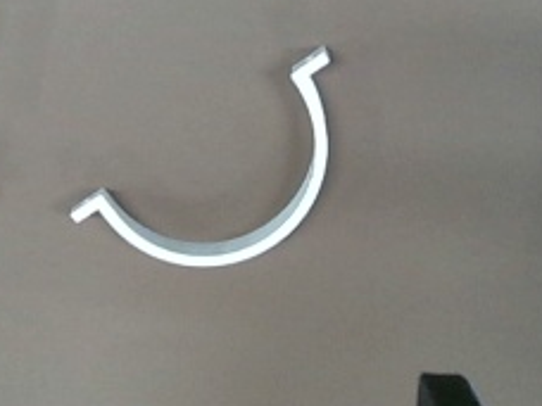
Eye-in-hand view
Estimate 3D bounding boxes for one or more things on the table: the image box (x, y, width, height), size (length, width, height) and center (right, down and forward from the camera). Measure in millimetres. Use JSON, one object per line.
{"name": "white curved plastic handle", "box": [71, 47, 259, 221], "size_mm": [194, 93, 26], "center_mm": [-25, -13, 611]}

